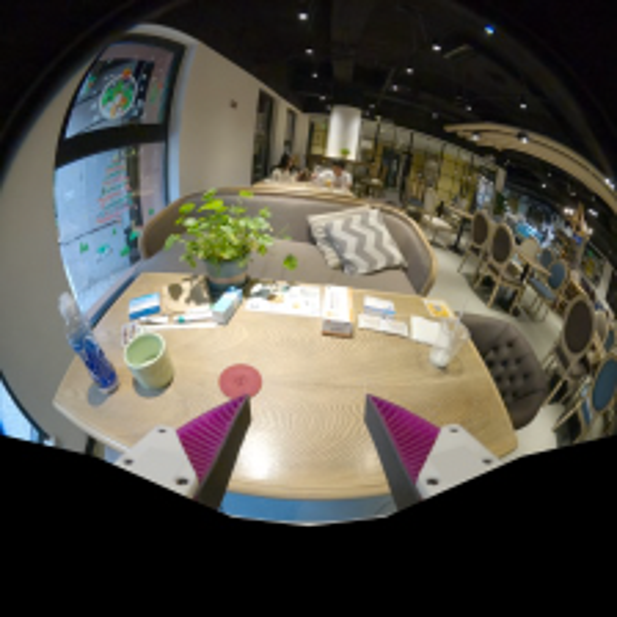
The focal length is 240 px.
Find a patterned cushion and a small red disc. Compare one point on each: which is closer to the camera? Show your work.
Patterned cushion: pixel (359, 238), depth ≈ 136.9 cm
Small red disc: pixel (241, 378), depth ≈ 47.0 cm
Comparison: 47.0 < 136.9
Answer: small red disc
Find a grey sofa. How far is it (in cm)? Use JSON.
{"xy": [285, 218], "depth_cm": 160.1}
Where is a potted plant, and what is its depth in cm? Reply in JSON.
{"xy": [221, 241], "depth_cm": 58.7}
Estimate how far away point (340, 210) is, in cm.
156.1
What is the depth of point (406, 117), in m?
3.984
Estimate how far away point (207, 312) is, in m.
0.616
